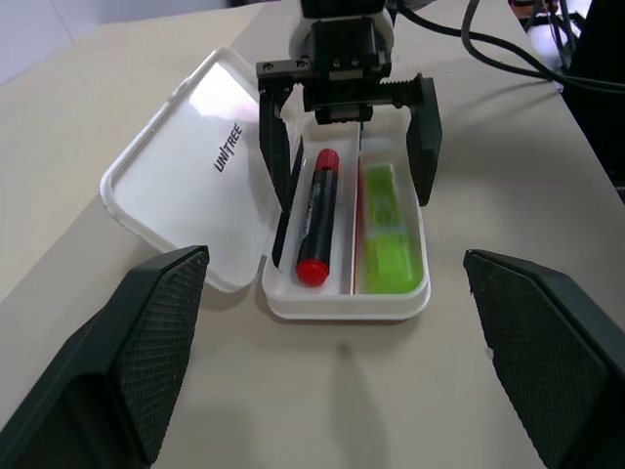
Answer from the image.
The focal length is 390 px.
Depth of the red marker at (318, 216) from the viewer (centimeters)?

23.4 cm.

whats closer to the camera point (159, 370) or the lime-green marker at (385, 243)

Point (159, 370).

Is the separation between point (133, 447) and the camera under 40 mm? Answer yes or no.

No.

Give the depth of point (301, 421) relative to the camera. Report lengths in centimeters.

16.7 cm.

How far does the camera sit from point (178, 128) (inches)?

8.7 in.

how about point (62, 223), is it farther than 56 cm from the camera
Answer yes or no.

No.

